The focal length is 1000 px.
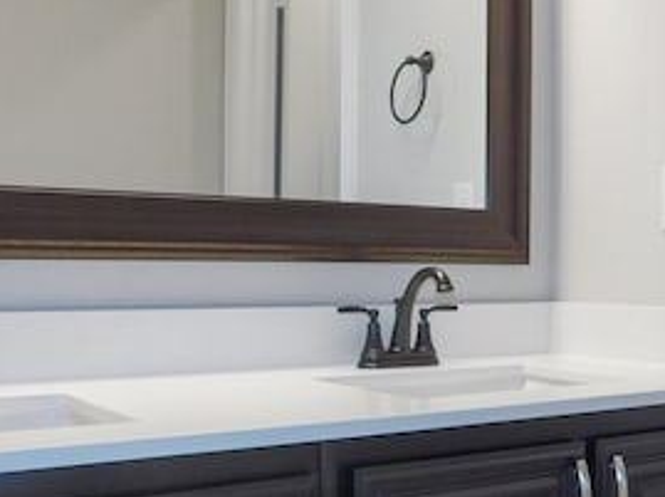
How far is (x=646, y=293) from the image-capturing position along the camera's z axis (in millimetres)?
1834

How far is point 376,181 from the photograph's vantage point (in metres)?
1.93

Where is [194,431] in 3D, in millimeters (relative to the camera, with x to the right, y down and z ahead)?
(-147, 201, 1127)

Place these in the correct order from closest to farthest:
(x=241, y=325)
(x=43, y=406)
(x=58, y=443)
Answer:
(x=58, y=443)
(x=43, y=406)
(x=241, y=325)

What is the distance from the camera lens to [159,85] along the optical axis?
175cm

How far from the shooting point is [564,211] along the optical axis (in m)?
2.05

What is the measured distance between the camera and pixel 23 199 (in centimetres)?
161

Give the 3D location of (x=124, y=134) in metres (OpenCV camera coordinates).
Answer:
(-0.33, -0.18, 1.72)

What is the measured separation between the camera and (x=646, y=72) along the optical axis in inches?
72.9

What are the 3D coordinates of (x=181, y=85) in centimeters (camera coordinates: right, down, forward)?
(-24, -27, 177)

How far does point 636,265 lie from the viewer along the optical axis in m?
1.86

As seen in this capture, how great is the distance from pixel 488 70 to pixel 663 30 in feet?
1.22

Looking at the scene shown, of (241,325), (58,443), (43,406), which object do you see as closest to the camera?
(58,443)

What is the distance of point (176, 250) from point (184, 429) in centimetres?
62

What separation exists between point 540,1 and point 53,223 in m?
1.08

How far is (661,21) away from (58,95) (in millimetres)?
1054

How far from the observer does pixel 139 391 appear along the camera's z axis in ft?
4.89

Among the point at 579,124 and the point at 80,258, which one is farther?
the point at 579,124

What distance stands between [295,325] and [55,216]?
42 centimetres

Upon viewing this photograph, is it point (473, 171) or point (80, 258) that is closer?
point (80, 258)

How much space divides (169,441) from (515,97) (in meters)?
1.21

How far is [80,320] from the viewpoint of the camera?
5.28 feet

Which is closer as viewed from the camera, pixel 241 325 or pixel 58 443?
pixel 58 443
